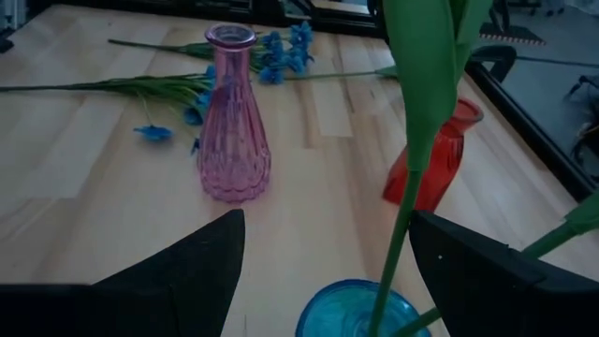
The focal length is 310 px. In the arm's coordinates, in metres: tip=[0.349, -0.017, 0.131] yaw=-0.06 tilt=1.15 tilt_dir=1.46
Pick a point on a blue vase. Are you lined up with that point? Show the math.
Blue vase: at (338, 312)
Spot straight below the gripper: (308, 296)
Error right in the image ≈ 0.015 m
Error up in the image ≈ -0.008 m
Image right, in the arm's axes = (cos(yaw), sin(yaw)) = (cos(-0.06), sin(-0.06)) = (0.998, -0.060)
Image up, in the arm's axes = (-sin(yaw), cos(yaw)) = (0.060, 0.998)
Move = error right · image right + error up · image up = 0.015 · (0.998, -0.060) + (-0.008) · (0.060, 0.998) = (0.014, -0.009) m
New position = tip + move = (0.349, -0.017) + (0.014, -0.009) = (0.363, -0.026) m
Length of the move = √(0.014² + (-0.009)²) = 0.017 m
Lined up (within 0.02 m)? 0.017 < 0.02, so yes
